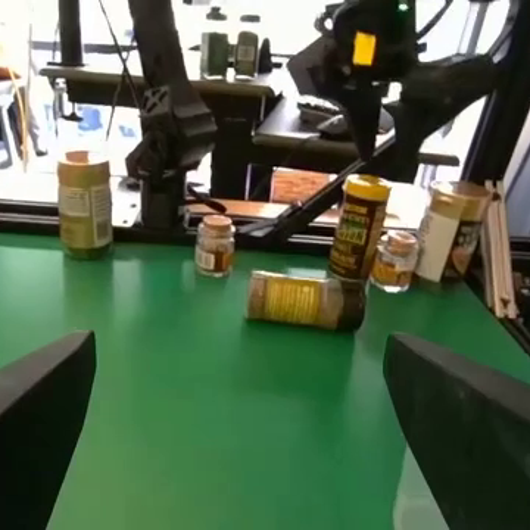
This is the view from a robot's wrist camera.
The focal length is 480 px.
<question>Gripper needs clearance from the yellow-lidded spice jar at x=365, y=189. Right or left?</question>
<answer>left</answer>
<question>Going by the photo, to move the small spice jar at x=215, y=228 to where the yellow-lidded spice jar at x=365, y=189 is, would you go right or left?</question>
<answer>right</answer>
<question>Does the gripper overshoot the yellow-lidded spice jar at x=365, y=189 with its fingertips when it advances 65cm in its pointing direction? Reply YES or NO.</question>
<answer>YES</answer>
